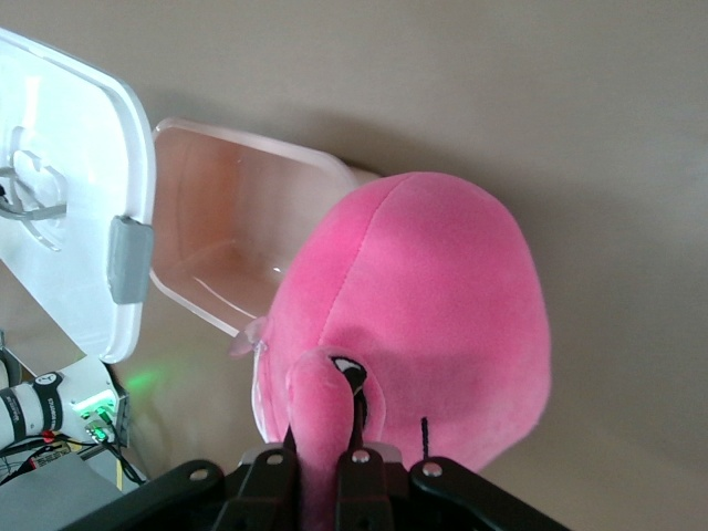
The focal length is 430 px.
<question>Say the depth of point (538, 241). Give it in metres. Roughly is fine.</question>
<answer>Somewhere near 0.44 metres.</answer>
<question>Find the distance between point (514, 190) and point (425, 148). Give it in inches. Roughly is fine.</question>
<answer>About 4 inches apart.</answer>
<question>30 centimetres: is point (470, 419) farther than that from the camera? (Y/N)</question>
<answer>N</answer>
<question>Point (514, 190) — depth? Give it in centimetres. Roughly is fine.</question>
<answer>Estimated at 45 centimetres.</answer>
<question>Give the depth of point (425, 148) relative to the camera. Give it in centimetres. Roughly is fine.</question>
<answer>I'd say 49 centimetres.</answer>
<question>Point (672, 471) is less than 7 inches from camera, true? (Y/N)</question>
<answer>N</answer>
